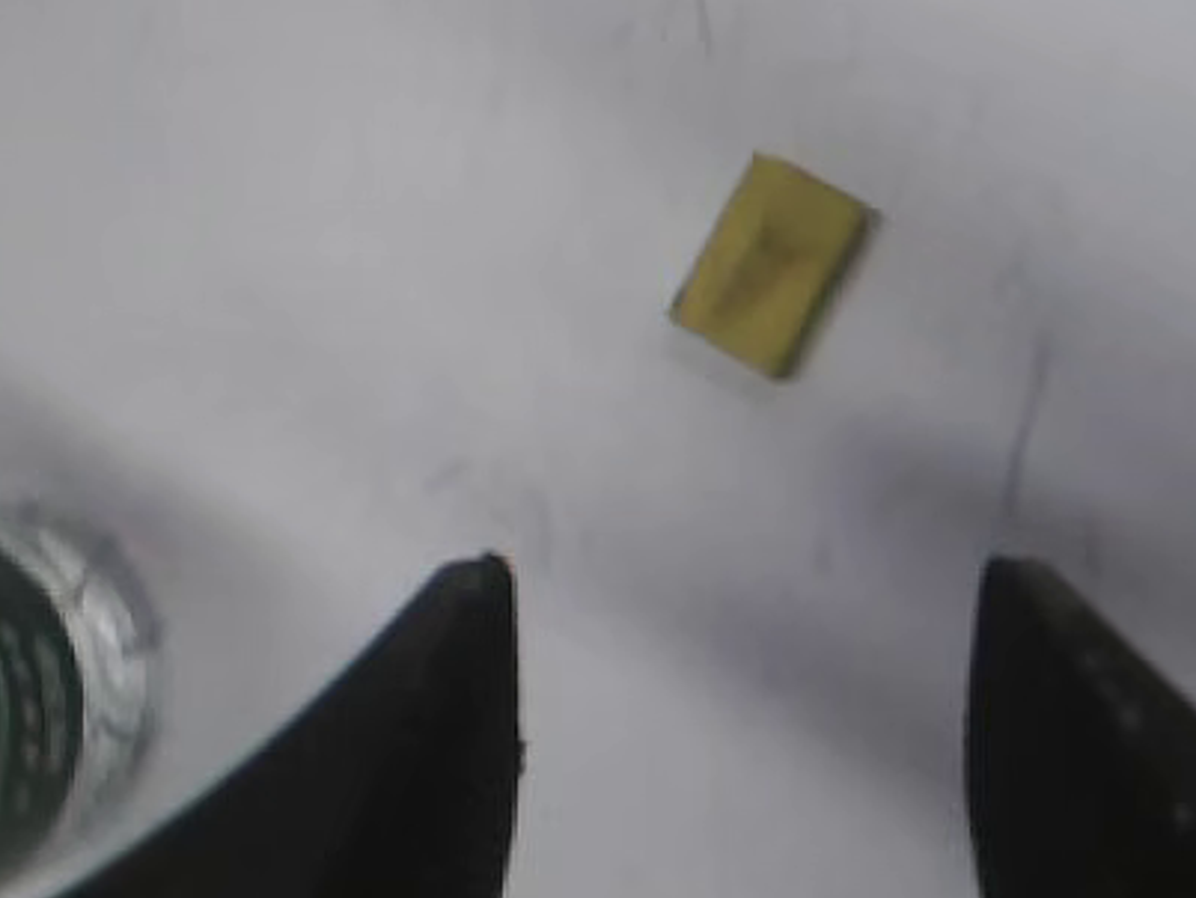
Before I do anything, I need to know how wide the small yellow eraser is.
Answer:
about 0.9 inches
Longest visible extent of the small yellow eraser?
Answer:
about 1.2 inches
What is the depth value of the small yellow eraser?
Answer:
about 9.3 inches
